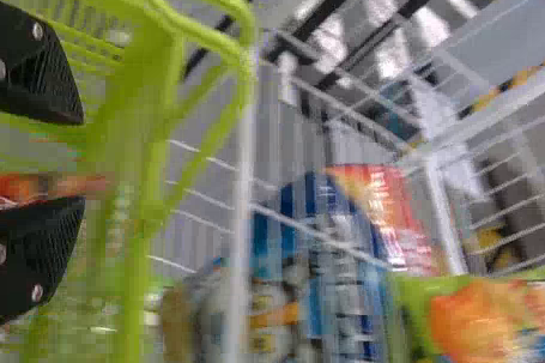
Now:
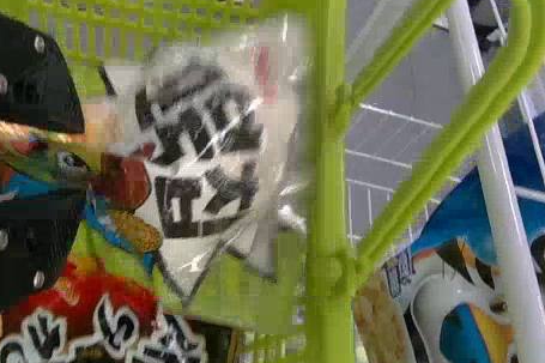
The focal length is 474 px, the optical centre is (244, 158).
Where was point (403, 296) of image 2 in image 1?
[196, 299]
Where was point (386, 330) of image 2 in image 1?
[179, 326]
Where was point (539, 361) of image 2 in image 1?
[235, 296]
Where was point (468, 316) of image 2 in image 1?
hidden
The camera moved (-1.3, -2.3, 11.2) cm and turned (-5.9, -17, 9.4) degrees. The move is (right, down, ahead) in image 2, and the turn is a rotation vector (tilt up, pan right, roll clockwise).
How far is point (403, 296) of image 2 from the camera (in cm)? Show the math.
Match in image 1: (196, 299)
Lens distortion: small
Corrected for the turn = (196, 299) rotated by (5.9, 17, -9.4) degrees = (357, 244)
Parallax in y = 244 - 296 = -52 px
Pixels from centre = 244 - 158 = 86 px
Depth = (focal length * move down - pixels from centre * move ahead) / parallax = (474 * (-2.3) - 86 * 11.2) / (-52) = (-1090.2 - 963.2) / (-52) = -2053.4 / (-52) = 39.5 cm
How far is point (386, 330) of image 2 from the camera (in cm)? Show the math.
Match in image 1: (179, 326)
Lens distortion: small
Corrected for the turn = (179, 326) rotated by (5.9, 17, -9.4) degrees = (344, 271)
Parallax in y = 271 - 330 = -59 px
Pixels from centre = 271 - 158 = 113 px
Depth = (focal length * move down - pixels from centre * move ahead) / parallax = (474 * (-2.3) - 113 * 11.2) / (-59) = (-1090.2 - 1265.6) / (-59) = -2355.8 / (-59) = 39.9 cm
